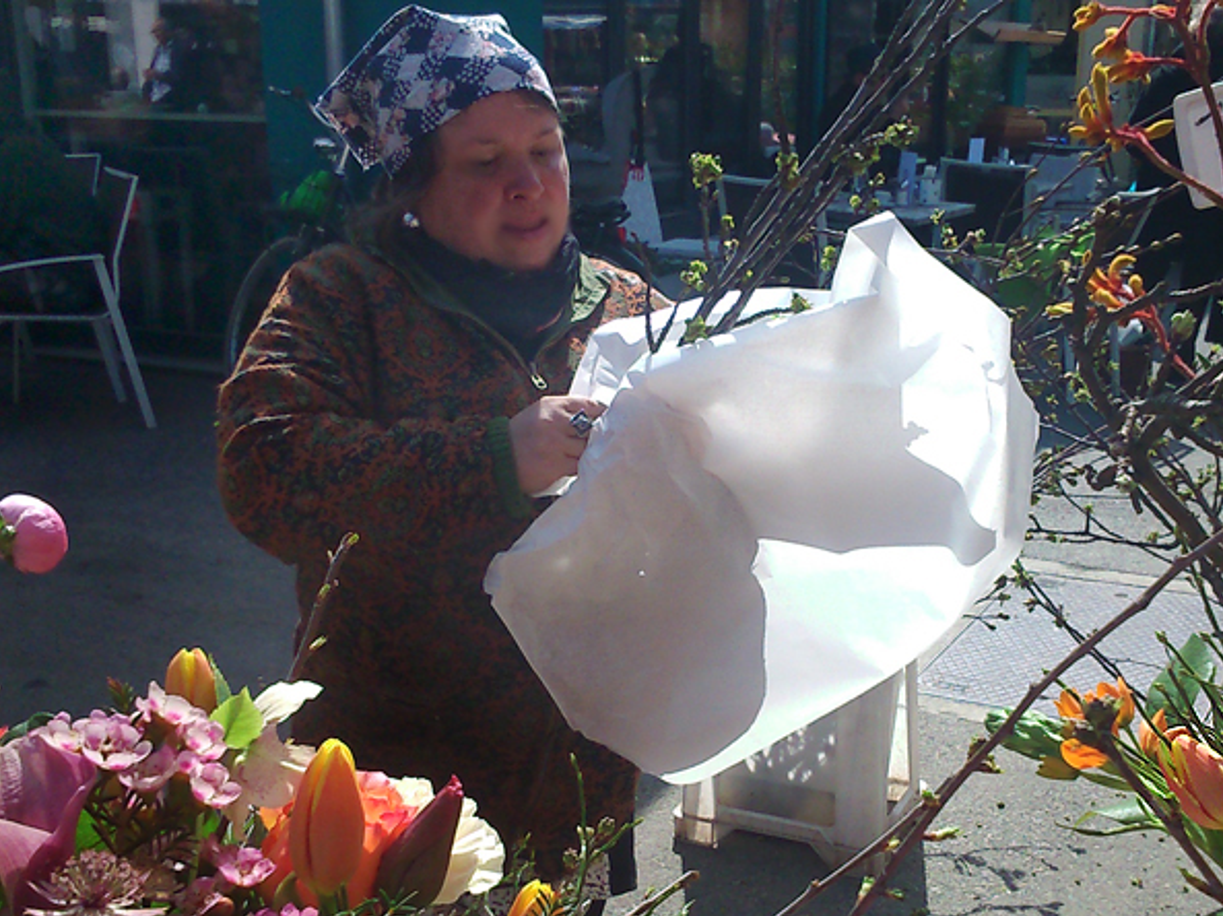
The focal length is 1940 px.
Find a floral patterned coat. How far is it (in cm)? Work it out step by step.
Position in the image: (423, 527)
Opposite edges: (343, 246), (547, 871)
Span in the image = √((547 − 343)² + (871 − 246)²) = 657 px
Physical span ≈ 60.6 cm
Depth = focal length × physical span ÷ span in the image = 1940 × 60.6 ÷ 657 = 178.9 cm
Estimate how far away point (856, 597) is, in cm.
126.6
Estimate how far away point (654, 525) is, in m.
1.286
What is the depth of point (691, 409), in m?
1.273
